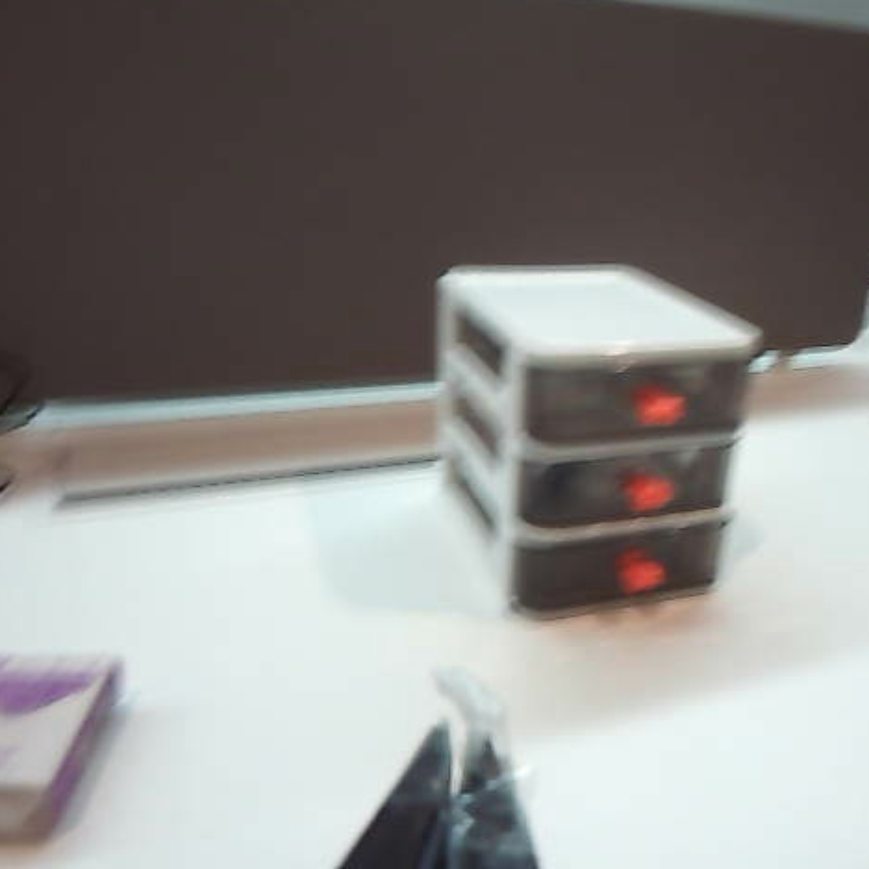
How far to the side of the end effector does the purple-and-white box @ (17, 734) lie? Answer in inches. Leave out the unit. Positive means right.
-7.4
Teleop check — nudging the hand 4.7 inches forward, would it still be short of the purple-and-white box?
Yep.
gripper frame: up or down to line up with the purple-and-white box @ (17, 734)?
down
